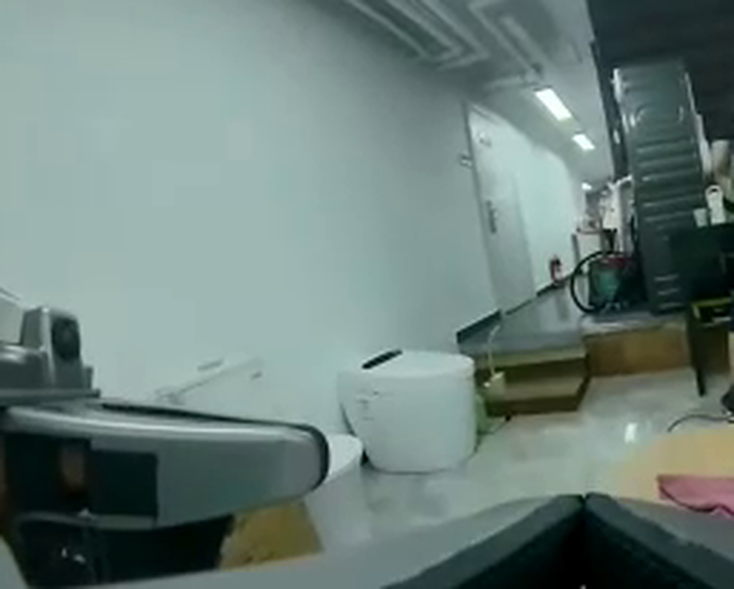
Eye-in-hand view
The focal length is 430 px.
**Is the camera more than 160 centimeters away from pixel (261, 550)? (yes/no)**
No.

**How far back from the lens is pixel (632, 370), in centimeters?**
Approx. 216.7 centimeters.

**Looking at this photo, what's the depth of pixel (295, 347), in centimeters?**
Approx. 205.6 centimeters.

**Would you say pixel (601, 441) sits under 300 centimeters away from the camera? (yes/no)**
Yes.

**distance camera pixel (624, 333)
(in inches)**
Approx. 85.8 inches.

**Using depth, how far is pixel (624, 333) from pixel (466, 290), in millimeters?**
Approx. 1393 millimeters.

